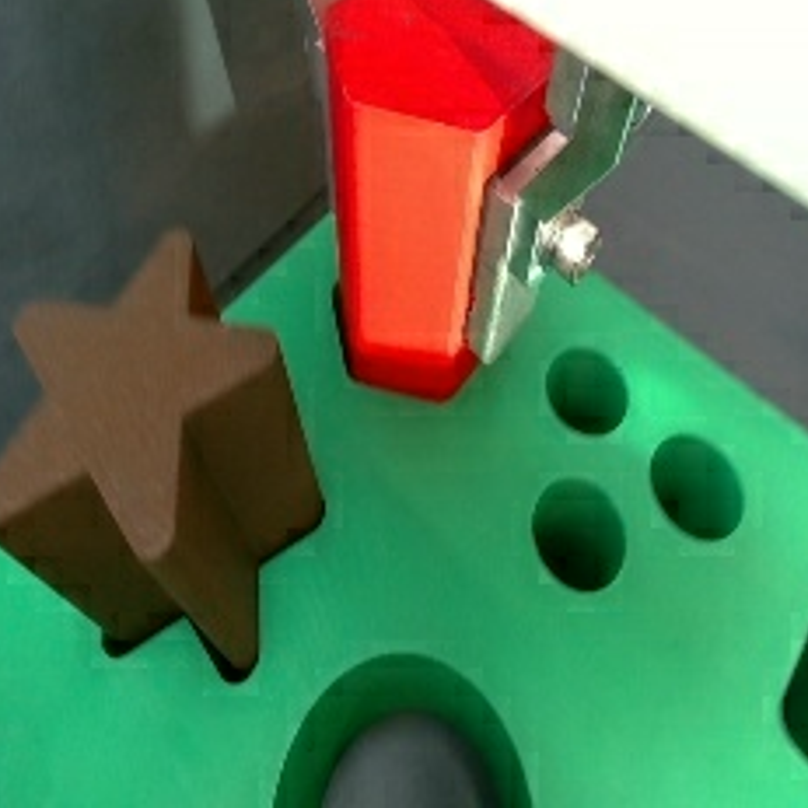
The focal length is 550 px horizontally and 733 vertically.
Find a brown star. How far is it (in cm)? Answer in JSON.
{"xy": [148, 442], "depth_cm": 9.6}
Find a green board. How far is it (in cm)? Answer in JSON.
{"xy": [648, 351], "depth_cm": 15.6}
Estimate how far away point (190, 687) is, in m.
0.125
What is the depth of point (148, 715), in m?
0.123
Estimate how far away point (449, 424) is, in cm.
15.1
